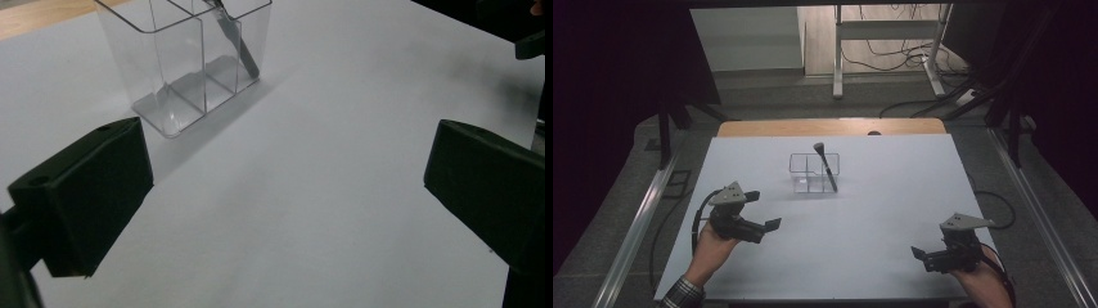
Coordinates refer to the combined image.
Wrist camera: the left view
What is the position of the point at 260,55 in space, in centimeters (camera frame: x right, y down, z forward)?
(-1.3, -10.0, 28.3)

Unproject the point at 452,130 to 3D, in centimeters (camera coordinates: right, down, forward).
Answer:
(5.0, -0.7, 7.8)

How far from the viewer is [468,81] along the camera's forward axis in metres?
0.374

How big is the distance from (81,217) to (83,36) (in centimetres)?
33.9

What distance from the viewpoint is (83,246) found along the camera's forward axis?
0.061 metres

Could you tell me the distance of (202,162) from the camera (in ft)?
0.778

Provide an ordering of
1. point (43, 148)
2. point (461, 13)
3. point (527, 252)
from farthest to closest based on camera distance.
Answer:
point (461, 13), point (43, 148), point (527, 252)

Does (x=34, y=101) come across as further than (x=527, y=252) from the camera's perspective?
Yes

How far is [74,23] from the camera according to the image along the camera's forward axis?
32.3cm

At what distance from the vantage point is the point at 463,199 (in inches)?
2.99

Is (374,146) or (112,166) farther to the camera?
(374,146)

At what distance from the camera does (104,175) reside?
0.222 feet

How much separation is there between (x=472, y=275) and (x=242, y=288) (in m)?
0.175

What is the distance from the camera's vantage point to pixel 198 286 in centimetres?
18.0

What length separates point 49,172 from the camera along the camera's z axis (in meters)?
0.058

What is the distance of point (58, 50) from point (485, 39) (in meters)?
0.606

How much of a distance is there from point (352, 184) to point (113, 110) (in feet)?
0.746

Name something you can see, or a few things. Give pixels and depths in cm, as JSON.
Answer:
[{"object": "box", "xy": [186, 63], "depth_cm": 20.2}]
